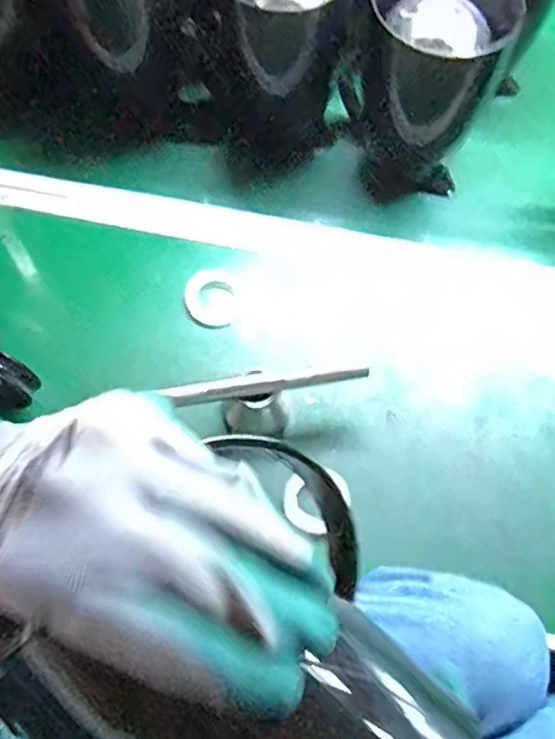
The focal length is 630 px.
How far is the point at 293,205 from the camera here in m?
0.775

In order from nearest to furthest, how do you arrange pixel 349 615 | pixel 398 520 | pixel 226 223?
pixel 349 615 → pixel 398 520 → pixel 226 223

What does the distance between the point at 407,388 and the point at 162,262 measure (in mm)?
279

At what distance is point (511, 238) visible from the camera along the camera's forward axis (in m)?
0.720

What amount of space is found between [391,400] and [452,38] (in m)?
0.328

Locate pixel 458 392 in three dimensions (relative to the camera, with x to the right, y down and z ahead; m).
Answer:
(0.180, 0.024, 0.627)

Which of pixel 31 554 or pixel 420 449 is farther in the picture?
pixel 420 449

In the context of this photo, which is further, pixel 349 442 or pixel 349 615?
pixel 349 442

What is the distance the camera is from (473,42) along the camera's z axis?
1.897ft

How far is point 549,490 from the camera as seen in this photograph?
0.575 meters

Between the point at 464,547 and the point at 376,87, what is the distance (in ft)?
1.550

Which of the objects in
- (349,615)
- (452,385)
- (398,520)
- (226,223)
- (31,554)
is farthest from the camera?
(226,223)

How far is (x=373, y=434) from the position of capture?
23.38 inches

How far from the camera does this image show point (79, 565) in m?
0.174

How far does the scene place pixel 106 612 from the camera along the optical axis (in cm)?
17.4

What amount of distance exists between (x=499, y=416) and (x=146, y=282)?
373mm

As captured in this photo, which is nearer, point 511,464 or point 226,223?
point 511,464

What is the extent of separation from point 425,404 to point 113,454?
467mm

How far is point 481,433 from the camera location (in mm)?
598

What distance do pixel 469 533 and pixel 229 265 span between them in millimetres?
360

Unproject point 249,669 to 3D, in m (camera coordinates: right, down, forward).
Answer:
(-0.008, 0.090, 0.185)

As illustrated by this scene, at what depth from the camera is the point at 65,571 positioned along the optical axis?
0.172 meters

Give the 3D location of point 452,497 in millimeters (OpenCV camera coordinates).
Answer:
(158, 117, 565)
